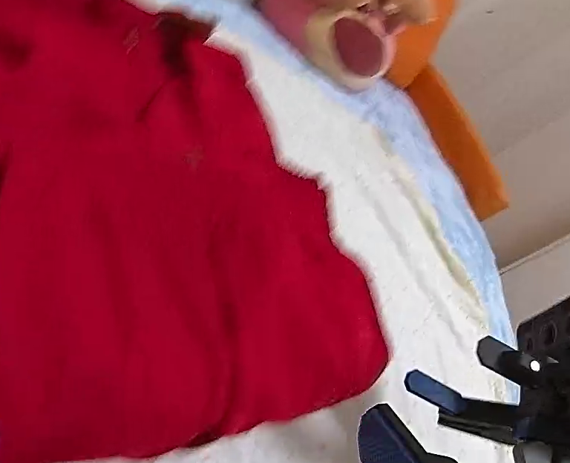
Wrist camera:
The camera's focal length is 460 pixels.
The difference in camera distance, the spot at [346, 188] minus the spot at [407, 413], is five inches.
Between the spot at [10, 177] and the spot at [236, 87], the one closer to the camera is the spot at [10, 177].
The camera is separated from the spot at [202, 14] by twenty-four inches.
The spot at [407, 413] and the spot at [236, 87] sit about sixteen inches from each other.
Of the spot at [127, 62] and the spot at [513, 253], the camera is closer to the spot at [127, 62].
The segment joining the spot at [346, 188] and the spot at [202, 14] has a length of thirteen inches.
